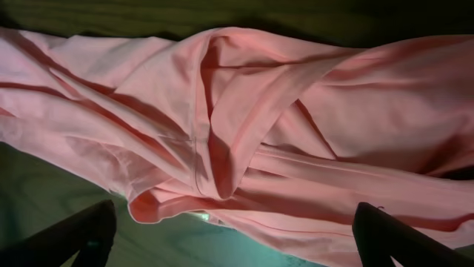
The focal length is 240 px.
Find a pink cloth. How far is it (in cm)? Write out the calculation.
Position in the image: (262, 128)
Opposite edges: (237, 28), (237, 228)
Apparent size = 228 − 28 = 200 px
Real size ≈ 17.9 cm
Depth = focal length × real size ÷ apparent size = 240 × 17.9 ÷ 200 = 21.5 cm
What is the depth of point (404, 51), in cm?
16.4
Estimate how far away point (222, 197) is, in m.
0.211
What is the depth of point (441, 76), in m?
0.160
